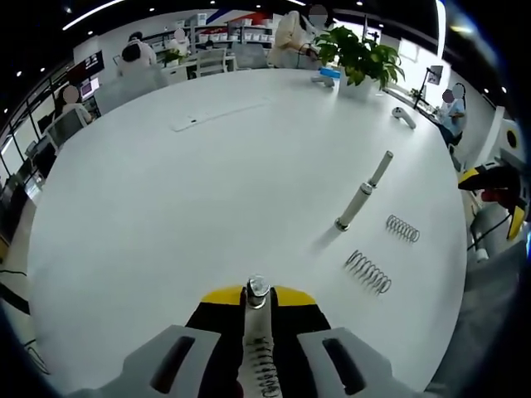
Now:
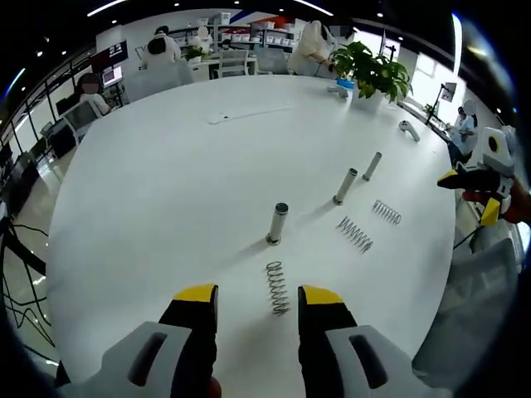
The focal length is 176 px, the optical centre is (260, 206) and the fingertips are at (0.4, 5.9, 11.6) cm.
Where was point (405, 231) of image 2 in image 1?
[423, 250]
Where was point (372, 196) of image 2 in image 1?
[384, 211]
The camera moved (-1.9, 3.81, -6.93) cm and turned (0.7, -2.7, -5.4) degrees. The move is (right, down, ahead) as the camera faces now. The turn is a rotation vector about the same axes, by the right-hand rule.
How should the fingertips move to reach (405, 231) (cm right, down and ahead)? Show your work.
In image 1: (423, 250)
Lens distortion: too large to triangulate
Depth by eye ≈ 21.0 cm
Right of the camera ≈ 23.3 cm
Down from the camera ≈ 4.0 cm
From the fingertips = (right, down, depth) − fingertips = (23.3, 4.0, 21.0) − (0.4, 5.9, 11.6) = (22.9, -1.9, 9.4) cm
Between the fingers? no
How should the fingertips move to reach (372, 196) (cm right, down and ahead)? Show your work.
In image 1: (384, 211)
Lens distortion: too large to triangulate
Depth by eye ≈ 25.2 cm
Right of the camera ≈ 18.9 cm
Down from the camera ≈ -1.7 cm
From the fingertips = (right, down, depth) − fingertips = (18.9, -1.7, 25.2) − (0.4, 5.9, 11.6) = (18.5, -7.6, 13.6) cm
Between the fingers? no
